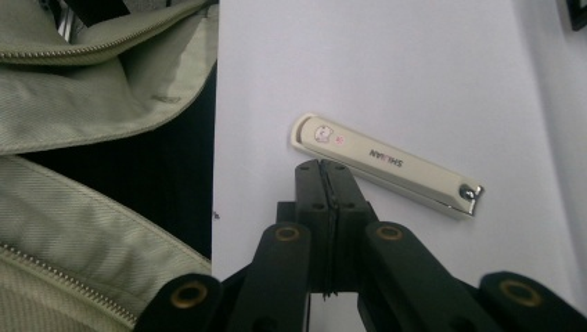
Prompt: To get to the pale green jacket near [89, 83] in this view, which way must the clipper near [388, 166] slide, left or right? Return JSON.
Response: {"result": "left"}

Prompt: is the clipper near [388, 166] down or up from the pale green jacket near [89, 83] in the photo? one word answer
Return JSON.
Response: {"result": "down"}

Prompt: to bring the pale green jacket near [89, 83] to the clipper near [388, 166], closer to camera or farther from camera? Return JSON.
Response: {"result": "closer"}

